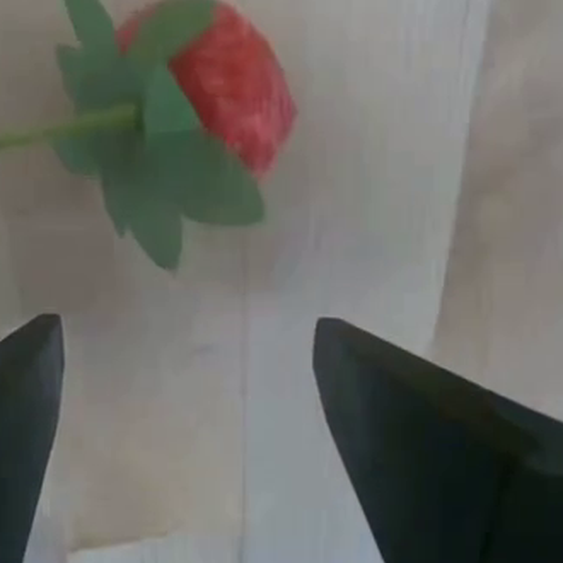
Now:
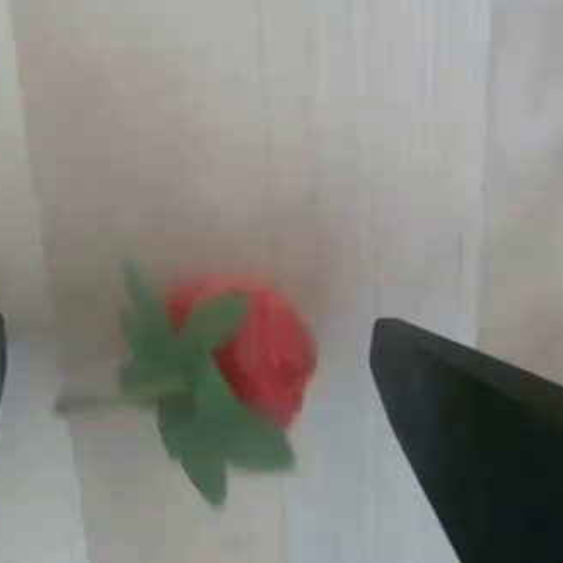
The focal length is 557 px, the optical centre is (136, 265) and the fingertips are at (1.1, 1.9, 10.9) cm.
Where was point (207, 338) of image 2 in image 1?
[162, 48]
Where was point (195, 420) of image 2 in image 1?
[146, 161]
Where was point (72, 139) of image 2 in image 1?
out of view
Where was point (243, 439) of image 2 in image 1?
[205, 180]
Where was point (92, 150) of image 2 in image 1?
out of view
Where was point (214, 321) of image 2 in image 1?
[171, 31]
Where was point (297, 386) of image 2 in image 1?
[271, 125]
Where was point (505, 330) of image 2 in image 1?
[503, 111]
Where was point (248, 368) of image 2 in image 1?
[213, 89]
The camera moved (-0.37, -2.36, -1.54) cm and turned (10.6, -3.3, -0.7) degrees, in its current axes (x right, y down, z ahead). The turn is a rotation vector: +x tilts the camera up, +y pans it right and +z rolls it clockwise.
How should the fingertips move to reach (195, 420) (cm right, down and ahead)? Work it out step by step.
Same point in image 1: (146, 161)
Lens distortion: small
Without the rotation = (146, 161) rotated by (-10.6, 3.3, 0.7) degrees = (178, 265)
Disparity in y = 265 - 420 = -155 px
Pixels from centre = 265 - 265 = 0 px
Depth = (focal length · move down - pixels from centre · move ahead) / disparity = (557 · (-2.36) - 0 · (-1.54)) / (-155) = (-1314.52 - 0) / (-155) = -1314.52 / (-155) = 8.5 cm
Right of the camera = (x - centre x) · depth / focal length = (195 - 136) · 8.5 / 557 = 0.9 cm
Down from the camera = (y - centre y) · depth / focal length = (420 - 265) · 8.5 / 557 = 2.4 cm
Offset = (right, down, depth) - fingertips = (0.9, 2.4, 8.5) - (1.1, 1.9, 10.9) = (-0.2, 0.5, -2.4) cm
Is that point where the fingertips would close? yes
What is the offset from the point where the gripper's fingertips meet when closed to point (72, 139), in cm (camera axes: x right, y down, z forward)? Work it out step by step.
Same point in image 1: out of view, so can't triangulate
Depth ≈ 10.6 cm
Right of the camera = (x - centre x) · depth / focal length = (72 - 136) · 10.6 / 557 = -1.2 cm
Down from the camera = (y - centre y) · depth / focal length = (139 - 265) · 10.6 / 557 = -2.4 cm
Offset = (right, down, depth) - fingertips = (-1.2, -2.4, 10.6) - (1.1, 1.9, 10.9) = (-2.3, -4.3, -0.3) cm
Is that point where the fingertips would close? no
